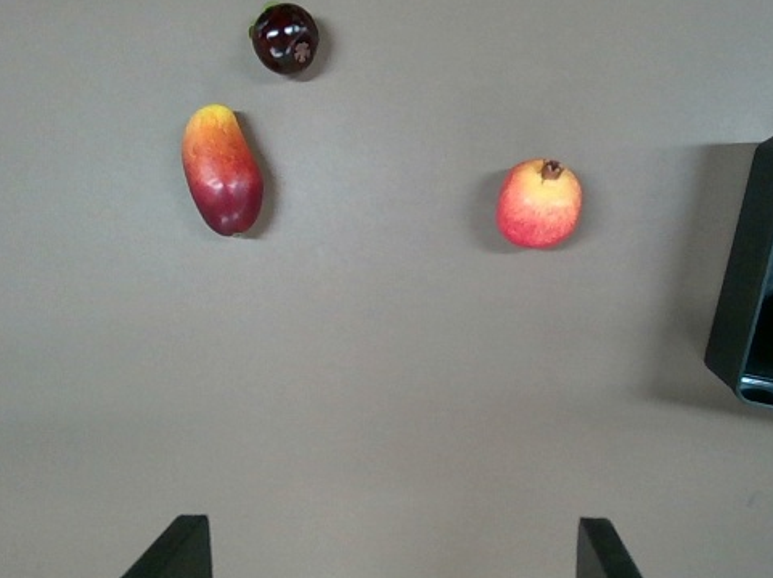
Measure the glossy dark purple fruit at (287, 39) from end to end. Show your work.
Actual size ≈ 5.9 cm
Edge pixels: (261, 13), (311, 63)
Size in pixels = √((311 - 261)² + (63 - 13)²) = 71 px
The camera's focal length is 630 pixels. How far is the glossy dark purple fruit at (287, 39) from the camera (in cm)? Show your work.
Depth = focal length × actual size / size in pixels = 630 × 5.9 / 71 = 52.4 cm
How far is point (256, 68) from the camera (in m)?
0.605
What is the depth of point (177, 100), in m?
0.615
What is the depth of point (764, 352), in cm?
60.3
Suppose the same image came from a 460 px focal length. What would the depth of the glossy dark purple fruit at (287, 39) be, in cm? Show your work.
Depth = focal length × actual size / size in pixels = 460 × 5.9 / 71 = 38.2 cm
